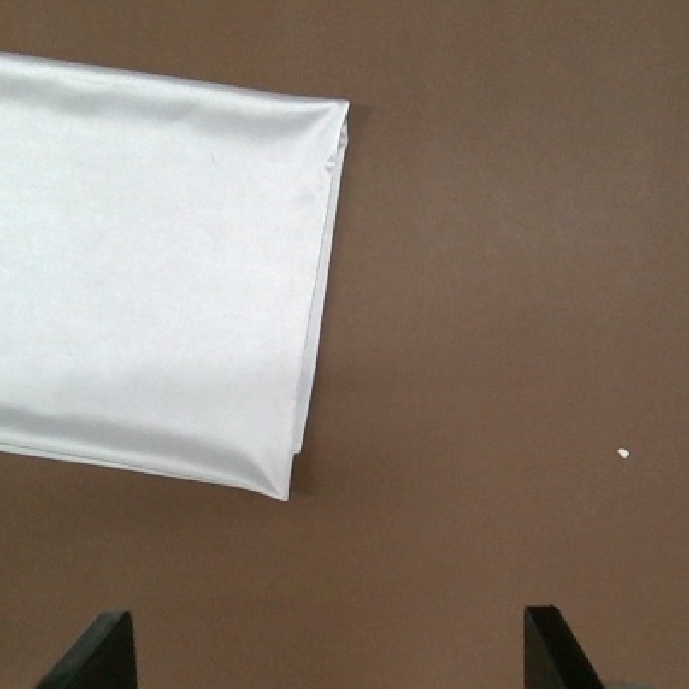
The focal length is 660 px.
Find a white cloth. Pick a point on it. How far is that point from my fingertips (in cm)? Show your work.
Where the fingertips would meet: at (331, 618), depth ≈ 16.4 cm
White cloth: at (76, 255), depth ≈ 58.5 cm
Ahead = object depth − fingertip depth = 58.5 − 16.4 = 42.1 cm
Right of the fingertips ≈ -25.5 cm
Down from the fingertips ≈ -16.8 cm
Distance = √(ahead² + right² + down²) = √(42.1² + (-25.5)² + (-16.8)²) = 52.0 cm
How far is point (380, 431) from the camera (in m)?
0.597
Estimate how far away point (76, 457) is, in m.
0.608
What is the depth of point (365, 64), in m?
0.559
